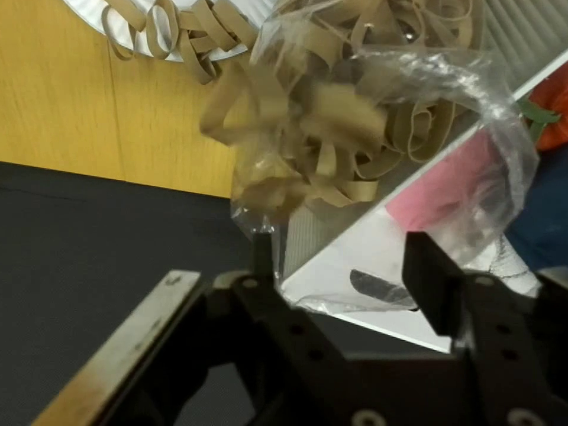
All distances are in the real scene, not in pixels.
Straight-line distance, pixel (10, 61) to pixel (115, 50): 121 millimeters.
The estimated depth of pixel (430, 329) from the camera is 489 millimeters.
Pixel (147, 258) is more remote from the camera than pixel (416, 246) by 372 millimeters.
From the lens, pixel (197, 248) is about 553 millimeters away.
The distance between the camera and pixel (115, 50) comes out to 385 millimeters.
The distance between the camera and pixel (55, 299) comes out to 495 millimeters.
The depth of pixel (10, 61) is 417 millimeters.
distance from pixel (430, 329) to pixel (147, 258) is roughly 344 millimeters
